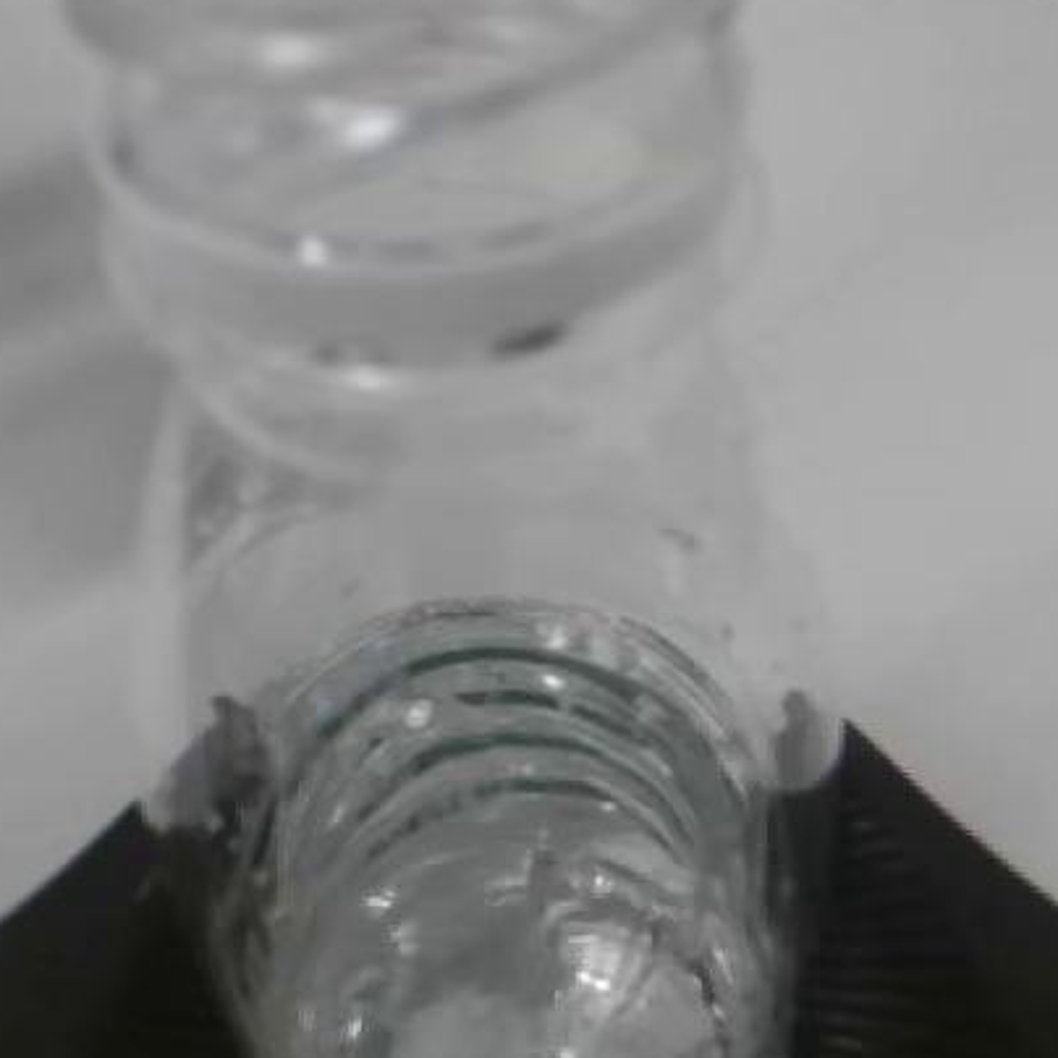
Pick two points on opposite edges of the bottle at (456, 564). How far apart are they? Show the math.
True span ≈ 12.7 cm
Edges: (151, 593), (780, 535)
Span in the image = √((780 − 151)² + (593 − 535)²) = 632 px
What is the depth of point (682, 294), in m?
0.317
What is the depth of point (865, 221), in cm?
33.3
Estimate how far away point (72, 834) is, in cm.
22.0
